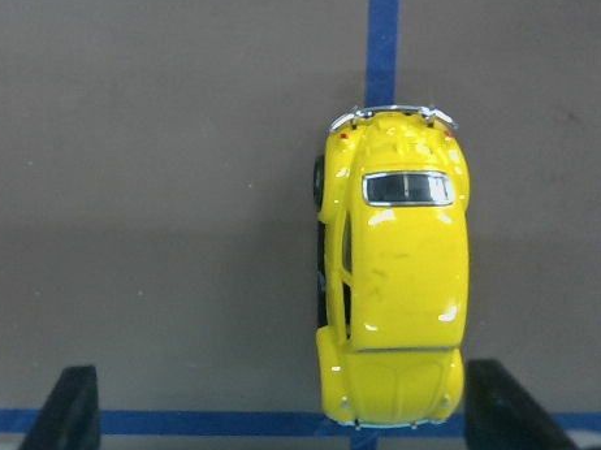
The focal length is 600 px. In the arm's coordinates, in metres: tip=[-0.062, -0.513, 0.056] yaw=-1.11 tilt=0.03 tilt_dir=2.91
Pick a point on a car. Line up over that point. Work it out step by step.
Car: pixel (390, 174)
Where the gripper would land: (270, 301)
Offset right in the picture ≈ 0.036 m
Offset up in the picture ≈ 0.050 m
Picture right, in the arm's axes = (cos(yaw), sin(yaw)) = (cos(-1.11), sin(-1.11)) = (0.445, -0.896)
Picture up, in the arm's axes = (-sin(yaw), cos(yaw)) = (0.896, 0.445)
Move = offset right * picture right + offset up * picture up = 0.036 * (0.445, -0.896) + 0.050 * (0.896, 0.445) = (0.061, -0.010) m
Goal = tip + move = (-0.062, -0.513) + (0.061, -0.010) = (-0.001, -0.523) m
Distance to move = sqrt(0.061^2 + (-0.010)^2) = 0.062 m
Lined up already (within 0.02 m)? 0.062 >= 0.02, so no
